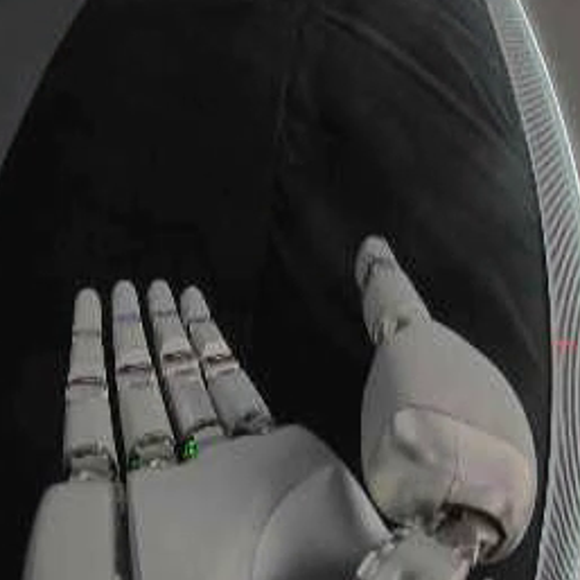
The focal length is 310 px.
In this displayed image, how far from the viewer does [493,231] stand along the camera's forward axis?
3.071ft

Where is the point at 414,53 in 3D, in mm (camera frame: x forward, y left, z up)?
(976, -492, 725)

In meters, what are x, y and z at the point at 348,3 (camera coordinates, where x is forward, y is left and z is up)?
(0.911, -0.227, 0.846)

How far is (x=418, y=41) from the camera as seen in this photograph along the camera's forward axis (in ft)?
3.28

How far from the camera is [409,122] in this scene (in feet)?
2.92

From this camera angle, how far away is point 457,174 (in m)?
0.92

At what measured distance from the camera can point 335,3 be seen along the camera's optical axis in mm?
890

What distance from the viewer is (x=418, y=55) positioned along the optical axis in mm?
980

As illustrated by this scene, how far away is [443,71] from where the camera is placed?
1017 mm

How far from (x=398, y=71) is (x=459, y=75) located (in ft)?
1.27

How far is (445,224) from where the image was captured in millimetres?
862

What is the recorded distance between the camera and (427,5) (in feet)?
3.58

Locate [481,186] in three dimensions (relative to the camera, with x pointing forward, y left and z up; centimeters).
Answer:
(96.0, -70.8, 29.0)
